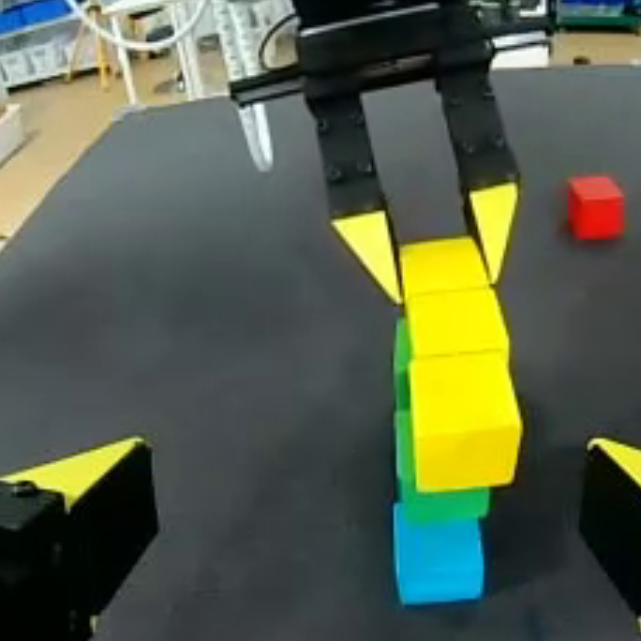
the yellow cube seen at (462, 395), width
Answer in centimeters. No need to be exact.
I'd put it at 3 centimeters.

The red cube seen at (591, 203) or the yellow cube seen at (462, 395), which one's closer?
The yellow cube sits closer.

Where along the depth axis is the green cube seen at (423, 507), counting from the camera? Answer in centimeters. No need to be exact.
It's about 19 centimeters away.

